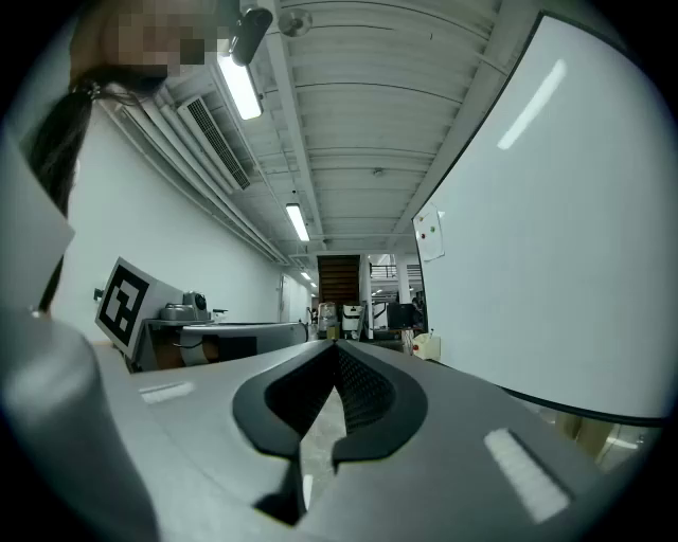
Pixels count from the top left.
the surface at (282, 263) vs the surface at (405, 218) depth delta	1.3m
nearest pick (the surface at (460, 284), the surface at (207, 223))	the surface at (460, 284)
the surface at (225, 229) vs the surface at (466, 245) farther	the surface at (225, 229)
distance camera to the surface at (212, 285)	1.9m
point-to-point distance the surface at (225, 229)–the surface at (212, 285)	0.9m
